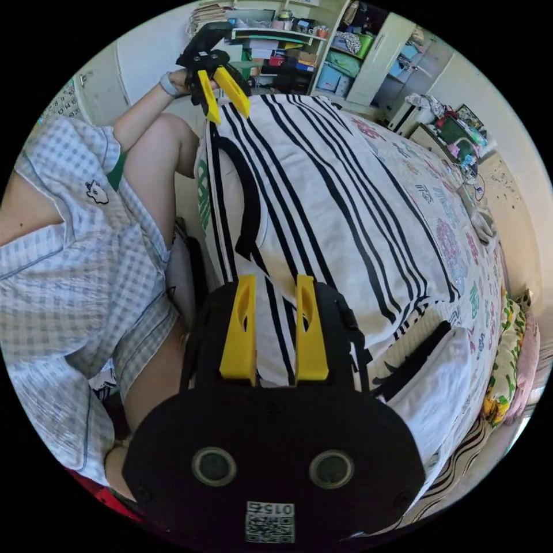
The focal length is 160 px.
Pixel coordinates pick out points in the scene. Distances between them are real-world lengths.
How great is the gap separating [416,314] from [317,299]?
0.718 feet

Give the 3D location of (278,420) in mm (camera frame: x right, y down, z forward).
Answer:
(1, 45, 40)

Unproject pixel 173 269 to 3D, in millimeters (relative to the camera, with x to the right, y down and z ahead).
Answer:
(-301, -32, 419)

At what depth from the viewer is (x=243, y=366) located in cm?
6.1

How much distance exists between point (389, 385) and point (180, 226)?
70.7cm

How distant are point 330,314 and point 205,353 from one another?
66mm

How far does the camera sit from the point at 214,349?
6.7 cm

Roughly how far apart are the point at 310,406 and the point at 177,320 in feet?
1.13

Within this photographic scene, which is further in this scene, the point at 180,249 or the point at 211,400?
the point at 180,249

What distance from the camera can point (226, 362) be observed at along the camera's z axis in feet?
0.20

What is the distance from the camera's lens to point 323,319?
0.264ft

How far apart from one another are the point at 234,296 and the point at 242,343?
32 mm

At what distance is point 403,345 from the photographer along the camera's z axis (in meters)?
0.18

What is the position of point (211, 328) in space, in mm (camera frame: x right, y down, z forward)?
(-33, 25, 76)

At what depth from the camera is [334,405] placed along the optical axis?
0.04 m

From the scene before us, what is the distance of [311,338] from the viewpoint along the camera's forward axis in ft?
0.23

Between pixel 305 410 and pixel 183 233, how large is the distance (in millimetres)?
623

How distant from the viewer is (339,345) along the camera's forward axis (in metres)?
0.07

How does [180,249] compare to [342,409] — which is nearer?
[342,409]

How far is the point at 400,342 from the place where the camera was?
0.592 feet
